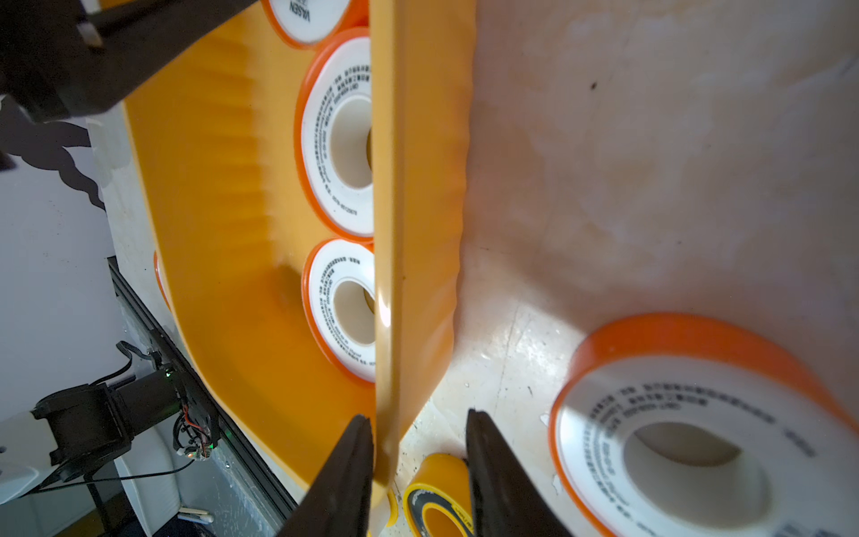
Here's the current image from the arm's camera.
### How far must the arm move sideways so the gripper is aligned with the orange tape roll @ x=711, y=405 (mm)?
72mm to the right

